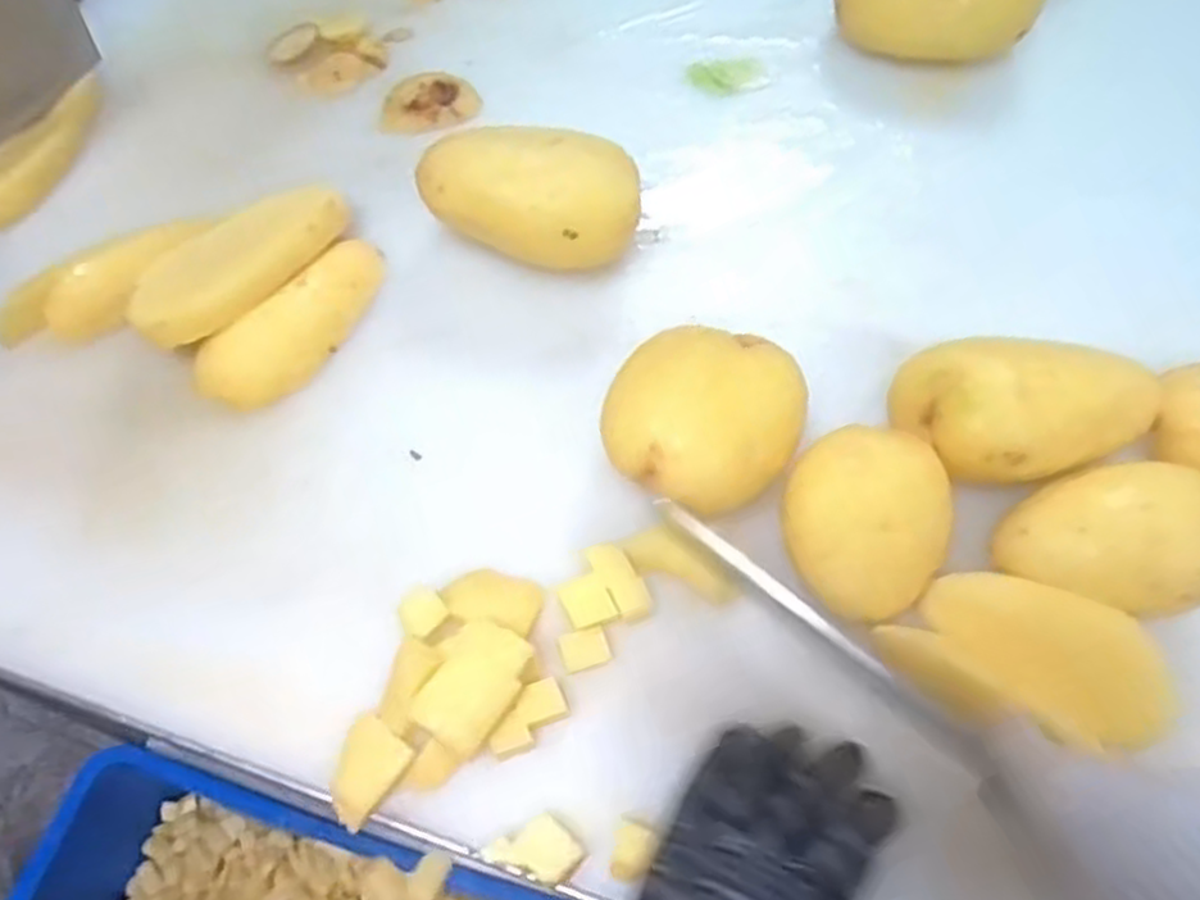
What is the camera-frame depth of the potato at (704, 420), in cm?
48.3
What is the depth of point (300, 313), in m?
0.518
